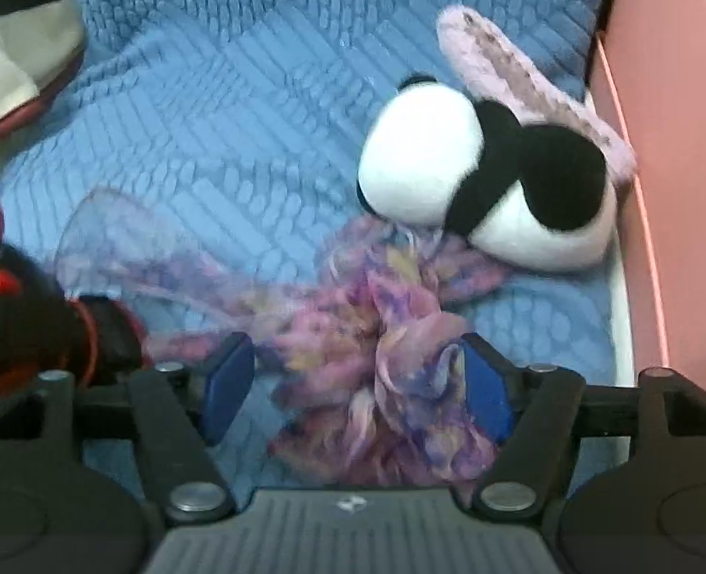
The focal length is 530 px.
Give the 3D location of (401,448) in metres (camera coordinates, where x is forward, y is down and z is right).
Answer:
(0.164, 0.052, 0.015)

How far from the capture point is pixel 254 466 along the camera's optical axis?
0.17m

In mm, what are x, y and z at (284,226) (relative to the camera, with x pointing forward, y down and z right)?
(241, -28, -32)

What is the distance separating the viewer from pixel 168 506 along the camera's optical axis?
0.06 metres

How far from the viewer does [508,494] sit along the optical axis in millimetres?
62

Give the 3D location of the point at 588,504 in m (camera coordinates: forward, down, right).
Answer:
(0.057, 0.028, 0.029)

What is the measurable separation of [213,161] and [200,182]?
15 millimetres

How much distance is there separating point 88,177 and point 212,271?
13.0 cm

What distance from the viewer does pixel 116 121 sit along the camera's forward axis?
299mm

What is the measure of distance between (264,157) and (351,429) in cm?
15.4

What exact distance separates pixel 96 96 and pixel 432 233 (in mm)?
250

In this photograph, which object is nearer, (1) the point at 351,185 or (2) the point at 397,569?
(2) the point at 397,569

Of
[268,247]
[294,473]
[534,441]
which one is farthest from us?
[268,247]

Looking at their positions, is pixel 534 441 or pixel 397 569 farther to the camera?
pixel 534 441

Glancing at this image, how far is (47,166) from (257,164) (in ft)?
0.49

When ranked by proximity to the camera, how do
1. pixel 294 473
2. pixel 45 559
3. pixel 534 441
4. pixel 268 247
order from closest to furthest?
pixel 45 559 < pixel 534 441 < pixel 294 473 < pixel 268 247

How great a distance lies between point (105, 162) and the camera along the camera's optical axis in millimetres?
285

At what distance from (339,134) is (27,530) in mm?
235

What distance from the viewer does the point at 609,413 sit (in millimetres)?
84

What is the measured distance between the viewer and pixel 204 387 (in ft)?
0.34

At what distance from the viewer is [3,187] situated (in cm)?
28.9

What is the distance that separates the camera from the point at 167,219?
25.0 centimetres
